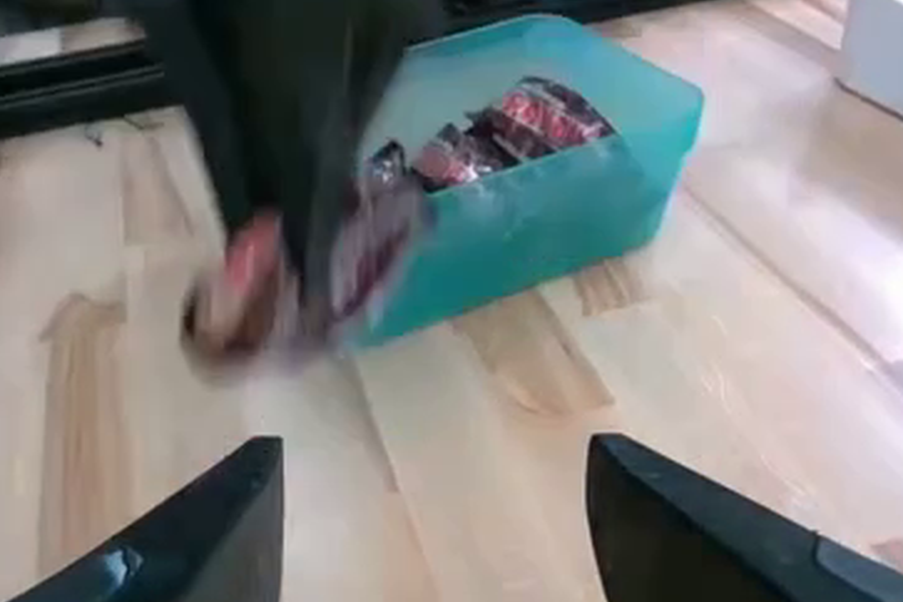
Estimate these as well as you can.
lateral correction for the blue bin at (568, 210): Right
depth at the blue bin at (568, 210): 32.4 cm
